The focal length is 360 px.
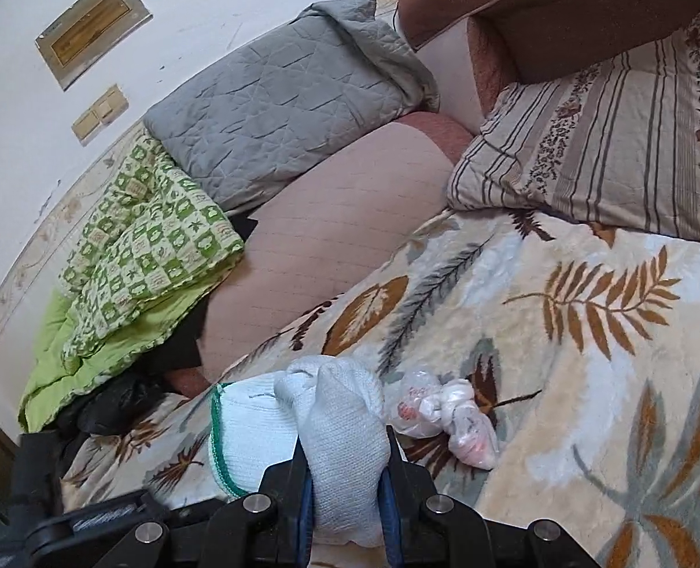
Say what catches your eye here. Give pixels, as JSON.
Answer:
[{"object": "white glove", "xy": [301, 435]}]

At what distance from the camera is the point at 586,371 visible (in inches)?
7.99

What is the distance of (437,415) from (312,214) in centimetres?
48.3

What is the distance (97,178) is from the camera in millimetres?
750

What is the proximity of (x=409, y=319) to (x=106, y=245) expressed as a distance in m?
0.727

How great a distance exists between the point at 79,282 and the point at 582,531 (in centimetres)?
97.5

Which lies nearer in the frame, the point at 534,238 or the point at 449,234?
the point at 534,238

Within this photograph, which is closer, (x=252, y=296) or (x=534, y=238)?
(x=534, y=238)

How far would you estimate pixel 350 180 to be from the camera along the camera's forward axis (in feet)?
2.131

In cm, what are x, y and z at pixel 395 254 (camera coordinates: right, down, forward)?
(7.8, -5.1, 60.4)

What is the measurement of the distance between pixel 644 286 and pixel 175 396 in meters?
0.757

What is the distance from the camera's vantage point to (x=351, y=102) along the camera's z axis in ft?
2.326

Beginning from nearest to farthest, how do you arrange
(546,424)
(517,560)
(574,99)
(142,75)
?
(517,560) < (546,424) < (574,99) < (142,75)

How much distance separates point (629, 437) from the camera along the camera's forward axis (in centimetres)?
14.5

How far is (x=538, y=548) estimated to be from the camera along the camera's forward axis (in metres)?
0.050

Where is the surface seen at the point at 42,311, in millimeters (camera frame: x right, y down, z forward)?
(-917, 35, 768)

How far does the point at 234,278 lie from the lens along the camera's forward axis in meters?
0.618

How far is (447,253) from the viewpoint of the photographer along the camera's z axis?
0.486m
